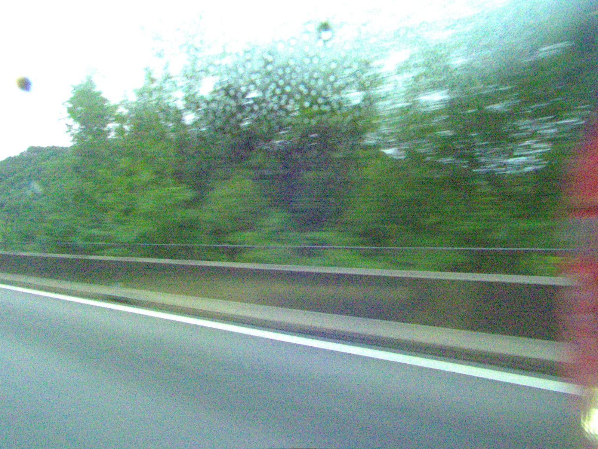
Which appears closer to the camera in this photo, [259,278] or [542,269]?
[259,278]

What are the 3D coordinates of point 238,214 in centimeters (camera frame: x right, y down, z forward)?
(-339, -52, 2063)

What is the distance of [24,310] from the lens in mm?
7526

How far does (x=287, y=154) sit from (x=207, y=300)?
774 inches

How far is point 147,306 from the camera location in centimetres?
790

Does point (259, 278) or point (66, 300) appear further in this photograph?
point (66, 300)

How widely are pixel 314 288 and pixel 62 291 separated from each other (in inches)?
302

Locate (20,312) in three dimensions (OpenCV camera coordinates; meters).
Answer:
(-5.55, 1.68, 7.34)

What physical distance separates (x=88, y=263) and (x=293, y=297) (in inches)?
282

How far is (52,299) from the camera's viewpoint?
29.2ft

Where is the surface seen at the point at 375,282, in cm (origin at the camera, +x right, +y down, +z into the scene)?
(122, 89, 580)

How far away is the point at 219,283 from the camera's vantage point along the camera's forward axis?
773 centimetres

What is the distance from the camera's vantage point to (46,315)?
23.2 ft

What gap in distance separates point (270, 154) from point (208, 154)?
25.3ft

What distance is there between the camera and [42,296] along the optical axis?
9348 millimetres

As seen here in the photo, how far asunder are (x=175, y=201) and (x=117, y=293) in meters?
11.9

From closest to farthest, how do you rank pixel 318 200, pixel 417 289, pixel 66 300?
pixel 417 289, pixel 66 300, pixel 318 200

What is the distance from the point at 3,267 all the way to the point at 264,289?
13134 millimetres

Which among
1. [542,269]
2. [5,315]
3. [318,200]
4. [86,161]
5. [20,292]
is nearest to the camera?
[5,315]

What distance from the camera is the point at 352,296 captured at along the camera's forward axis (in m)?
6.04

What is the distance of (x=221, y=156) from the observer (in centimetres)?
2540

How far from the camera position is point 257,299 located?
7.15 metres
